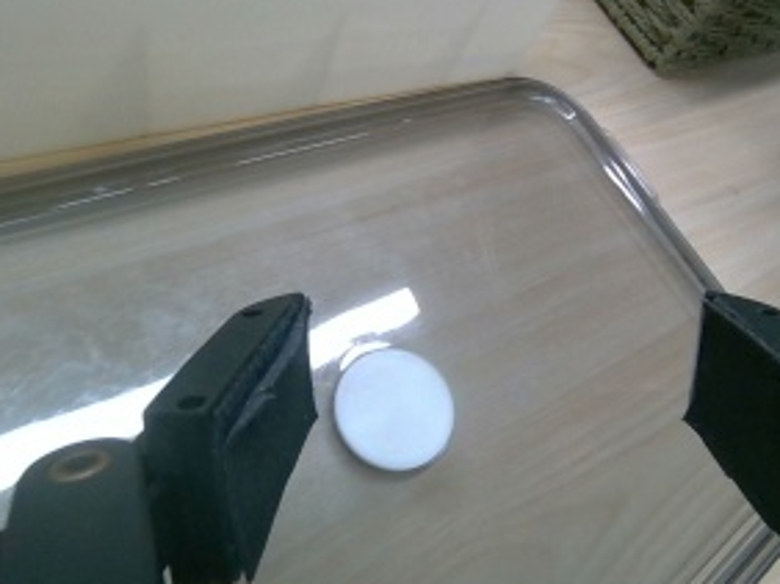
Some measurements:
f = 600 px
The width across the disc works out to 34 mm.
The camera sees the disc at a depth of 171 mm.
